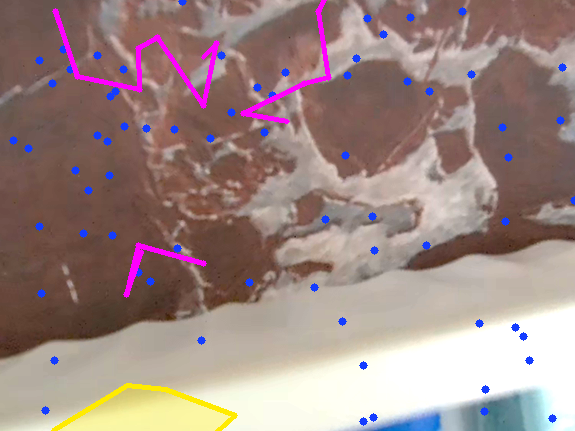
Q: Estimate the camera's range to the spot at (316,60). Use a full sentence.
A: The spot at (316,60) is at a depth of 10.1 cm.
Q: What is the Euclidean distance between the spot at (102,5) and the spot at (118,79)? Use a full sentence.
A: The direct distance between the spot at (102,5) and the spot at (118,79) works out to 1.2 cm.
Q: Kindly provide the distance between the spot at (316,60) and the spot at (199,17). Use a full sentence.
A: The vector from the spot at (316,60) to the spot at (199,17) has a length of 2.3 cm.
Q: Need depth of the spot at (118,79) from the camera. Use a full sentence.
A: The spot at (118,79) sits 9.8 cm from the camera.
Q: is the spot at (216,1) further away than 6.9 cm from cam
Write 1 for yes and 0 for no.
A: 1
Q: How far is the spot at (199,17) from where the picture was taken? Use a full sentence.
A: The spot at (199,17) has a depth from the camera of 9.8 cm.
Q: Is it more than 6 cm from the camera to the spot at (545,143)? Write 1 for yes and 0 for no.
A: 1
